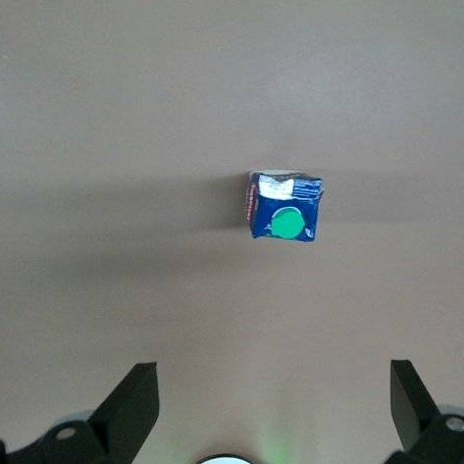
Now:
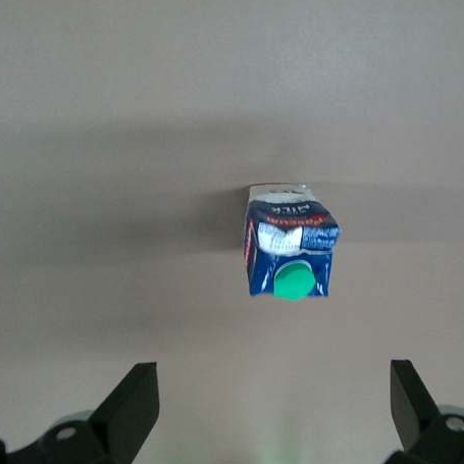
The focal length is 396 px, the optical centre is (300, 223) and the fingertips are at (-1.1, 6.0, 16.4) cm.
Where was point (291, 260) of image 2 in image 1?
[285, 205]
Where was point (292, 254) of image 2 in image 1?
[285, 199]
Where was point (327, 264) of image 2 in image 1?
[314, 211]
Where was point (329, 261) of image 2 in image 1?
[315, 209]
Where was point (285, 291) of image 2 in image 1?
[280, 230]
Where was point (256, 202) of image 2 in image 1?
[256, 173]
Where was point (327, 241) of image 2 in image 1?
[313, 189]
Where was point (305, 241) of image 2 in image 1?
[296, 189]
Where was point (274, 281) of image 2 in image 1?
[272, 222]
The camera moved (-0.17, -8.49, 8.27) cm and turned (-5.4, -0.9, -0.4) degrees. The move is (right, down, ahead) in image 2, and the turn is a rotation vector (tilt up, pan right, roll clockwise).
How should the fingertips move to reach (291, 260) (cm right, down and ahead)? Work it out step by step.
Same point in image 1: (285, 205)
Lens distortion: small
Without the rotation = (285, 205) rotated by (5.4, 0.9, 0.4) degrees = (291, 167)
Shift in y = 167 − 260 = -93 px
Pixels from centre = 167 − 223 = -56 px
Depth = (focal length × move down − pixels from centre × move ahead) ÷ shift = (396 × (-8.49) − (-56) × 8.27) ÷ (-93) = (-3362.04 − (-463.12)) ÷ (-93) = -2898.92 ÷ (-93) = 31.2 cm
Right of the camera = (x − centre x) × depth ÷ focal length = (291 − 300) × 31.2 ÷ 396 = -0.7 cm
Down from the camera = (y − centre y) × depth ÷ focal length = (260 − 223) × 31.2 ÷ 396 = 2.9 cm
From the fingertips = (right, down, depth) − fingertips = (-0.7, 2.9, 31.2) − (-1.1, 6.0, 16.4) = (0.4, -3.1, 14.8) cm
Is that point where the fingertips would close? no
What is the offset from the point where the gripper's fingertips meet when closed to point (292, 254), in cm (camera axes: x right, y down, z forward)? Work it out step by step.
Same point in image 1: (285, 199)
Lens distortion: small
Without the rotation = (285, 199) rotated by (5.4, 0.9, 0.4) degrees = (291, 161)
Shift in y = 161 − 254 = -93 px
Pixels from centre = 161 − 223 = -62 px
Depth = (focal length × move down − pixels from centre × move ahead) ÷ shift = (396 × (-8.49) − (-62) × 8.27) ÷ (-93) = (-3362.04 − (-512.74)) ÷ (-93) = -2849.3 ÷ (-93) = 30.6 cm
Right of the camera = (x − centre x) × depth ÷ focal length = (292 − 300) × 30.6 ÷ 396 = -0.6 cm
Down from the camera = (y − centre y) × depth ÷ focal length = (254 − 223) × 30.6 ÷ 396 = 2.4 cm
From the fingertips = (right, down, depth) − fingertips = (-0.6, 2.4, 30.6) − (-1.1, 6.0, 16.4) = (0.5, -3.6, 14.2) cm
Is that point where the fingertips would close? no
